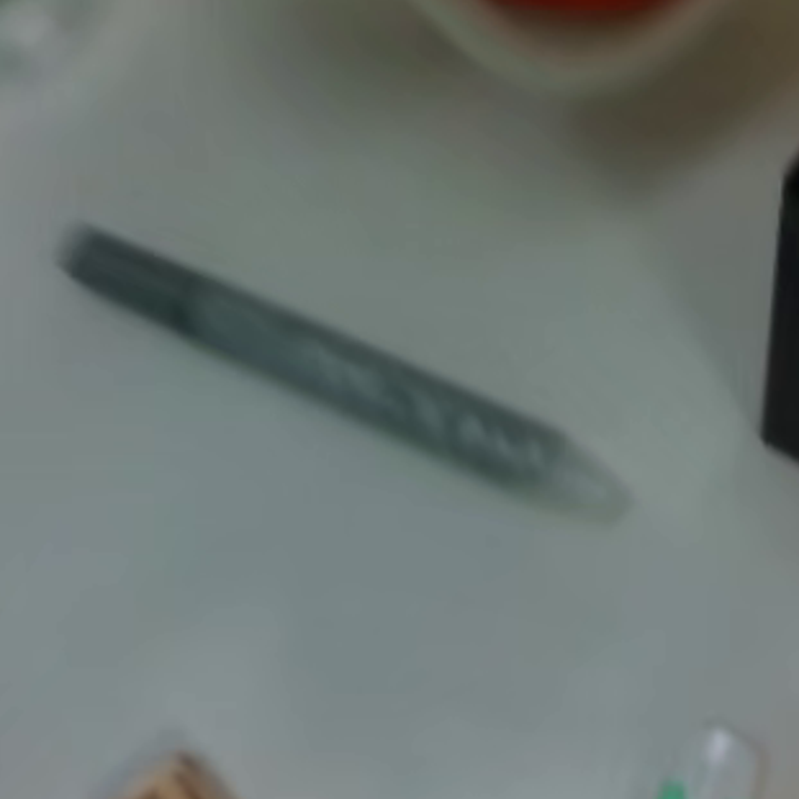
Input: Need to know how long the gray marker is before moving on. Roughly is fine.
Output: 0.13 m
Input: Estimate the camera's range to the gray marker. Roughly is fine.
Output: 0.30 m
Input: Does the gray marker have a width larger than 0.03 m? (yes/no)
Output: no
